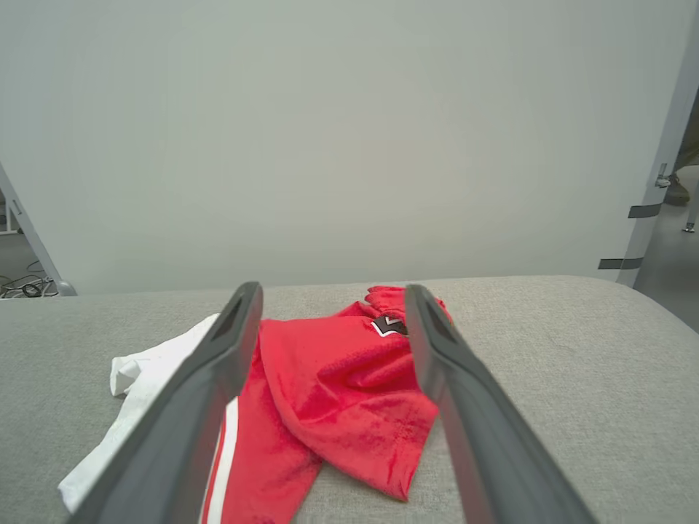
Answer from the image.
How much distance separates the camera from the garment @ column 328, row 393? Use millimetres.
268 mm
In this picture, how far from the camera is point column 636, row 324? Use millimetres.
379 mm
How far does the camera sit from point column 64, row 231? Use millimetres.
720 mm
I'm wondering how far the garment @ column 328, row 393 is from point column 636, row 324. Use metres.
0.33 m
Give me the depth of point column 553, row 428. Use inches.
11 in
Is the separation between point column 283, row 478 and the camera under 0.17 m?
No
